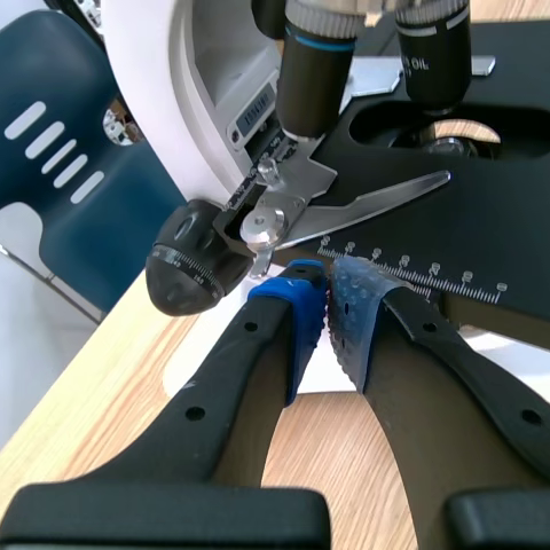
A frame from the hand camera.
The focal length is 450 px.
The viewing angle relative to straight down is 42°.
